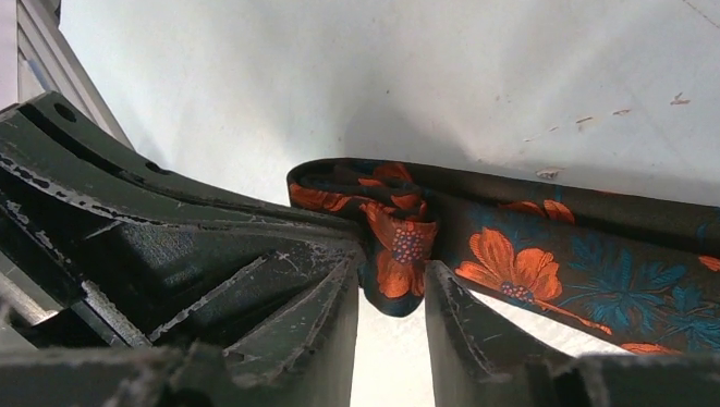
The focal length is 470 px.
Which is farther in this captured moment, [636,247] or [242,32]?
[242,32]

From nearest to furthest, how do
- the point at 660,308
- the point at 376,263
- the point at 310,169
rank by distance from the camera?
the point at 660,308, the point at 376,263, the point at 310,169

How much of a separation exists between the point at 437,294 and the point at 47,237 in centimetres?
11.0

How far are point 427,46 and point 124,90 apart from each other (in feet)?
0.896

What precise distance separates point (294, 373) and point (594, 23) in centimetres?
13.1

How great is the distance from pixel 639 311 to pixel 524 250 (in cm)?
4.0

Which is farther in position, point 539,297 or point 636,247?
point 539,297

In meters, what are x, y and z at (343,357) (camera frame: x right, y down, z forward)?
(-0.004, 0.035, 0.107)

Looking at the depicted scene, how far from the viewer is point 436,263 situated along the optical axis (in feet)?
0.440

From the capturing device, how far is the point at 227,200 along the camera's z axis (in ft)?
0.567

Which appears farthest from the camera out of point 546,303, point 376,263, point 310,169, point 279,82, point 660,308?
point 279,82

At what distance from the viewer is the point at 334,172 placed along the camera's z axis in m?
0.206

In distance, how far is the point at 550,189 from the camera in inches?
6.11

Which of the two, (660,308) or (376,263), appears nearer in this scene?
(660,308)

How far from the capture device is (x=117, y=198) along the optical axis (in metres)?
0.144

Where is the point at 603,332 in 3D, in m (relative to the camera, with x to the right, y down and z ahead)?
(0.080, 0.042, 0.147)

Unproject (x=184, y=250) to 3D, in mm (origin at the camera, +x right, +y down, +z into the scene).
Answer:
(-57, 16, 158)

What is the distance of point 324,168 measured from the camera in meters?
0.210

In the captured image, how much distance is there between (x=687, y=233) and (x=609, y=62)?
55mm

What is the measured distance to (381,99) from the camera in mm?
199

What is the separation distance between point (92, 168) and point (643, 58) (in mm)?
167

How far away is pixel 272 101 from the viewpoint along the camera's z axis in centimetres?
24.7

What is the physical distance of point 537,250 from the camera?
0.154 m
